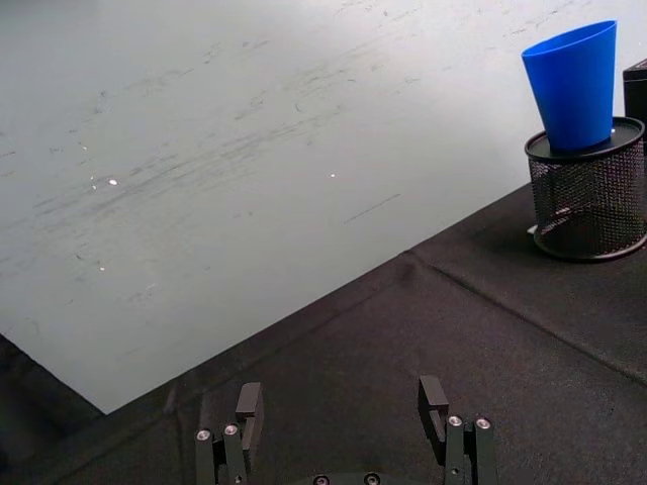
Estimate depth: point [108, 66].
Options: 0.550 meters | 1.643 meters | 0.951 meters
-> 0.550 meters
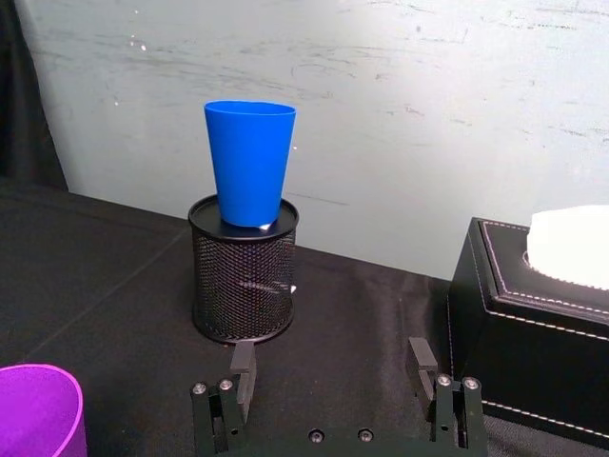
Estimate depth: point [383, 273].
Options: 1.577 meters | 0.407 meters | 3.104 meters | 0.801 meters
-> 0.407 meters
